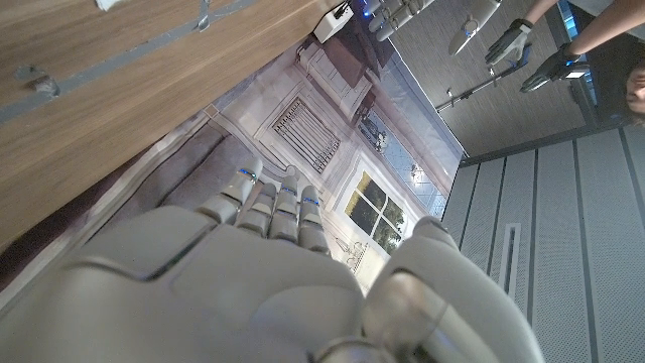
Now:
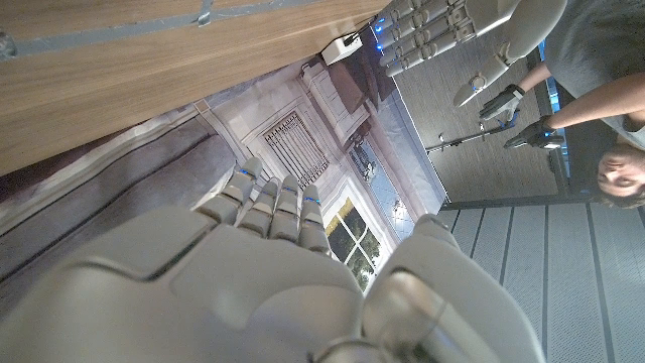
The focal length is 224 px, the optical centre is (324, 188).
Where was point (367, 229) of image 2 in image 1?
[387, 198]
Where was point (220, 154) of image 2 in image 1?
[236, 153]
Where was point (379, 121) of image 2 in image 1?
[383, 89]
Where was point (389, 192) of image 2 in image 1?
[404, 158]
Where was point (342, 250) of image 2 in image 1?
[366, 223]
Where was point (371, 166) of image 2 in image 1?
[382, 136]
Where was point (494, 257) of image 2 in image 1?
[522, 204]
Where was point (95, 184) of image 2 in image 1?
[134, 201]
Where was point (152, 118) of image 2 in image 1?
[169, 132]
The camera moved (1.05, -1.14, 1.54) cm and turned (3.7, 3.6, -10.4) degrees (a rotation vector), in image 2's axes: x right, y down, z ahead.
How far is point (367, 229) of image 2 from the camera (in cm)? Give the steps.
Same point in image 1: (387, 198)
Lens distortion: small
Corrected for the turn = (387, 198) rotated by (-3.7, -3.6, 10.4) degrees = (368, 222)
Disparity in y = 222 - 229 = -7 px, too small to triangulate
Depth by eye ~ 80.2 cm
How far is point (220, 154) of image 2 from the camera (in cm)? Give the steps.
Same point in image 1: (236, 153)
Lens distortion: small
Corrected for the turn = (236, 153) rotated by (-3.7, -3.6, 10.4) degrees = (227, 150)
Disparity in x = 227 - 220 = 7 px, too small to triangulate
Depth by eye ~ 53.2 cm
